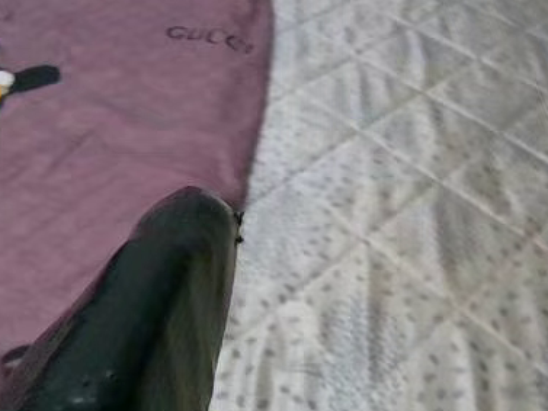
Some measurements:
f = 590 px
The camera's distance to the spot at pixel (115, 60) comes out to 0.647 m.
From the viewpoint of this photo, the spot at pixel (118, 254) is 0.079 m away.
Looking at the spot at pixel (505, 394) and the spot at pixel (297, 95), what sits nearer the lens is the spot at pixel (505, 394).
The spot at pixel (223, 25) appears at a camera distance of 0.677 m.
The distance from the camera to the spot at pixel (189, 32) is 0.670 m.
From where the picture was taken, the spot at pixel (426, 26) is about 0.704 m away.
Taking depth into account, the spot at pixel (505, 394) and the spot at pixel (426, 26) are 0.468 m apart.
